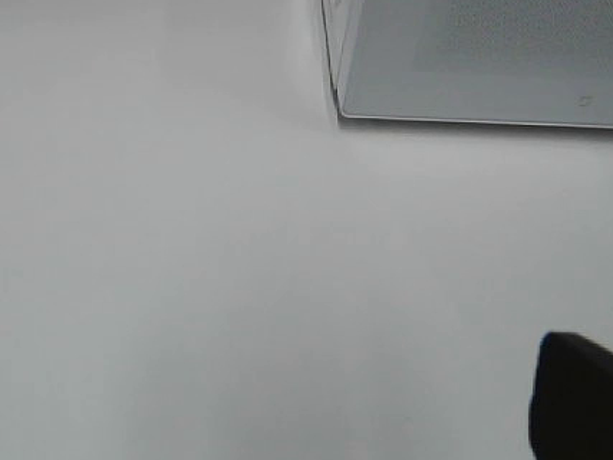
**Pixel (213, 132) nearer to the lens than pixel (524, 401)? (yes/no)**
no

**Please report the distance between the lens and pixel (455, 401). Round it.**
approximately 38 centimetres

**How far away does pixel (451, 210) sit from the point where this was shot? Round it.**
approximately 46 centimetres

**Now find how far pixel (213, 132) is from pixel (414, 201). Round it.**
approximately 15 centimetres

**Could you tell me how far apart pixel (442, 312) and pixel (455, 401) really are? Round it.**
approximately 5 centimetres

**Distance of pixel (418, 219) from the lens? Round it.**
approximately 46 centimetres

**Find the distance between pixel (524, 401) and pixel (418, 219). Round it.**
approximately 13 centimetres

